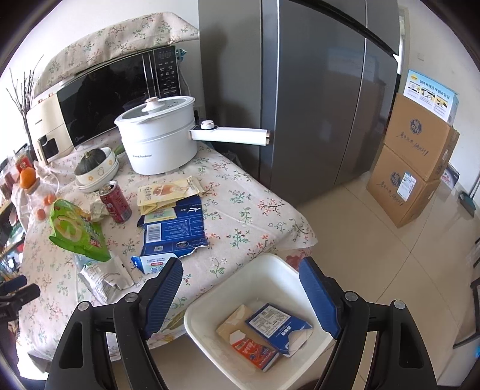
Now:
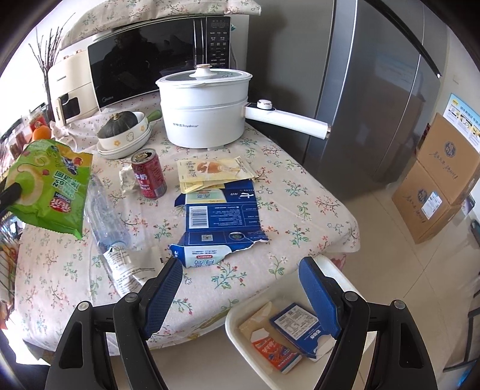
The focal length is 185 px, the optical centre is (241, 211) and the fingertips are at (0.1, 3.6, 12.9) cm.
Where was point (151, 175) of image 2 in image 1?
[115, 204]
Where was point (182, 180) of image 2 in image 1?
[140, 204]
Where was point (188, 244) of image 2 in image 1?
[143, 255]
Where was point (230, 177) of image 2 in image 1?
[179, 196]
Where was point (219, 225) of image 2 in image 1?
[169, 237]
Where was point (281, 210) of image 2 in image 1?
[224, 217]
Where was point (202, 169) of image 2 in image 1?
[157, 193]
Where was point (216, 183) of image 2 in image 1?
[168, 202]
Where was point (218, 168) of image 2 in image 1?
[170, 189]
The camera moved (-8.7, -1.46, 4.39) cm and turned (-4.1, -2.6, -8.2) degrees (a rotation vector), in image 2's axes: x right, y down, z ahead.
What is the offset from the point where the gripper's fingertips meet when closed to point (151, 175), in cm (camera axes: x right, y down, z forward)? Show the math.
Match in image 1: (115, 204)
Lens distortion: too large to triangulate
Estimated depth ≈ 28.6 cm
Right of the camera ≈ -15.4 cm
Down from the camera ≈ -6.0 cm
From the fingertips = (right, down, depth) - fingertips = (-15.4, -6.0, 28.6) - (0.1, 3.6, 12.9) = (-15.5, -9.6, 15.7) cm
Between the fingers? no
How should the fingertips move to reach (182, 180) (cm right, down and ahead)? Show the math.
Match in image 1: (140, 204)
Lens distortion: too large to triangulate
Estimated depth ≈ 30.2 cm
Right of the camera ≈ -10.0 cm
Down from the camera ≈ -5.3 cm
From the fingertips = (right, down, depth) - fingertips = (-10.0, -5.3, 30.2) - (0.1, 3.6, 12.9) = (-10.1, -8.9, 17.3) cm
Between the fingers? no
